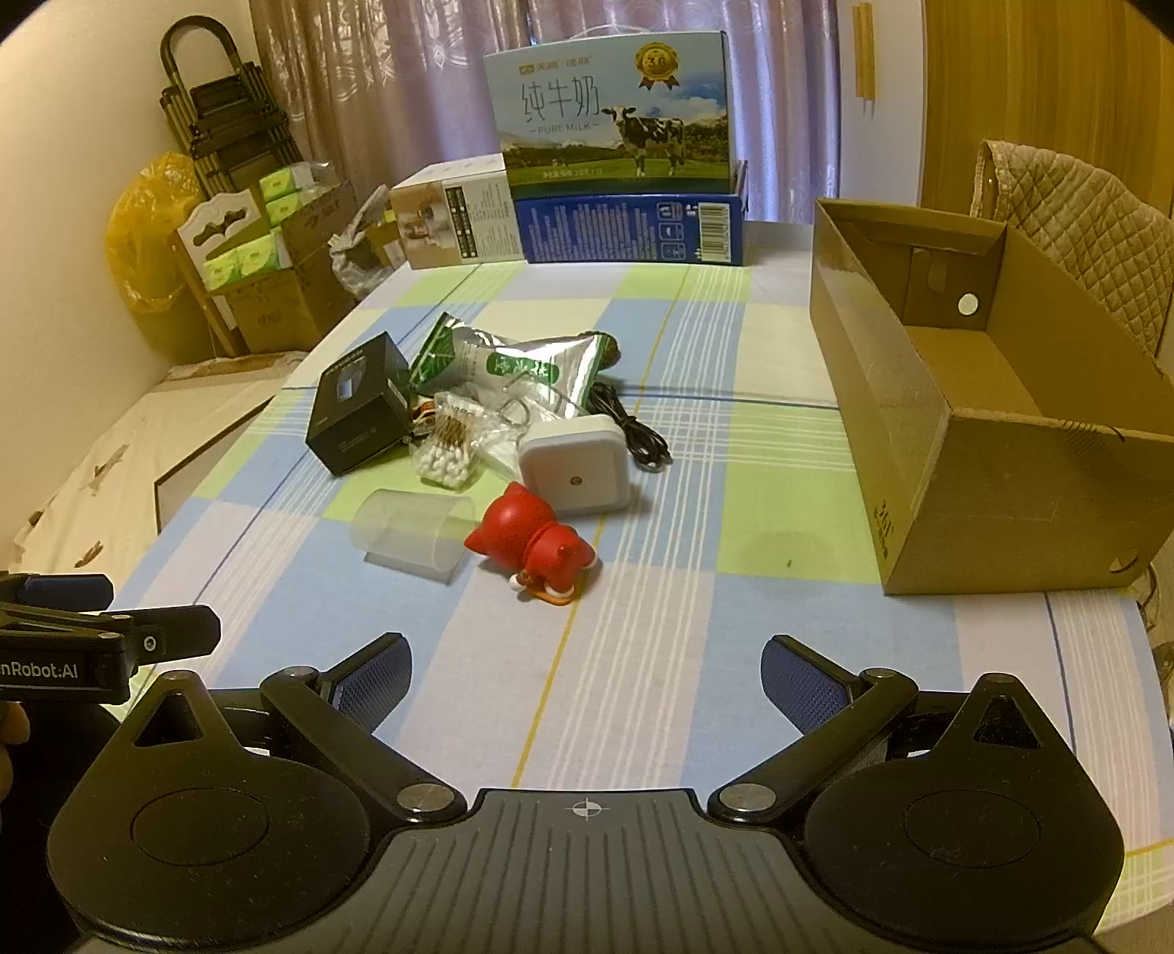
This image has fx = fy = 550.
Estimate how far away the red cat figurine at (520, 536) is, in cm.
32.0
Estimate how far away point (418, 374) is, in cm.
49.4
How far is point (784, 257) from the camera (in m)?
0.60
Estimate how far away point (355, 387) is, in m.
0.42
